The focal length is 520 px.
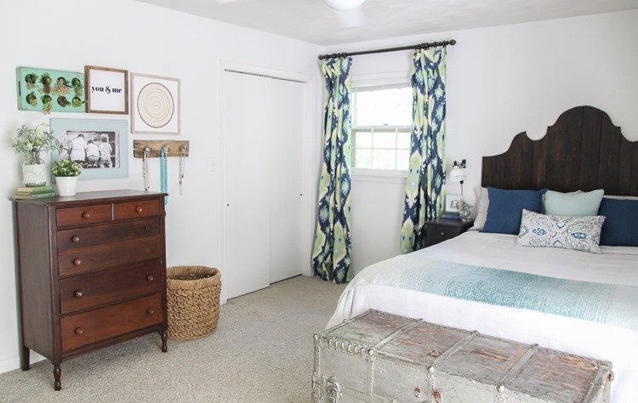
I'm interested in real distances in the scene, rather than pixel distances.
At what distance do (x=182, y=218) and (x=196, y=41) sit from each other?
4.68 ft

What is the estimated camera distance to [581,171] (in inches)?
162

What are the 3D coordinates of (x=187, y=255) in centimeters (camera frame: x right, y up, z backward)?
(-108, -44, -428)

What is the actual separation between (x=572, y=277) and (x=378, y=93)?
9.68 ft

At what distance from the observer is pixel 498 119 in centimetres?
448

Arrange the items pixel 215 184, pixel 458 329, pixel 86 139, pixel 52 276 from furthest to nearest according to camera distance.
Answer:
pixel 215 184 → pixel 86 139 → pixel 52 276 → pixel 458 329

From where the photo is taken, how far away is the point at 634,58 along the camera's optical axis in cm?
388

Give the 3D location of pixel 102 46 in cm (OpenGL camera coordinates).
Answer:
(-149, 107, -361)

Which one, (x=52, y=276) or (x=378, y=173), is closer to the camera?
(x=52, y=276)

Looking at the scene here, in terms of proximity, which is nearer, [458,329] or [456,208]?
[458,329]

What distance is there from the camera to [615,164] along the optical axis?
3.98m

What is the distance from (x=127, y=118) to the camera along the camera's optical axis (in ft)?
12.5

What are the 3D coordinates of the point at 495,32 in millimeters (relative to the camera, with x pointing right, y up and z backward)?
(1500, 1435, -4441)

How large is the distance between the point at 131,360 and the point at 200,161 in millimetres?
1666

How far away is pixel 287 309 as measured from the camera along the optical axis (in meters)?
4.45

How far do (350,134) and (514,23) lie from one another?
6.04 ft

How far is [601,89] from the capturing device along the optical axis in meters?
4.02

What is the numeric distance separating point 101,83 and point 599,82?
12.1 feet

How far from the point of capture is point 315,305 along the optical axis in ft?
15.0

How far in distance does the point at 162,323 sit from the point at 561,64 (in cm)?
361

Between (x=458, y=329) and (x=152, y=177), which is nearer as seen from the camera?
(x=458, y=329)

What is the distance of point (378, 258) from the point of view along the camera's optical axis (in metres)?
5.32

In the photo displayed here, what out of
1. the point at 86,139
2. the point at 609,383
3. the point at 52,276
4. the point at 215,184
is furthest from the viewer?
the point at 215,184
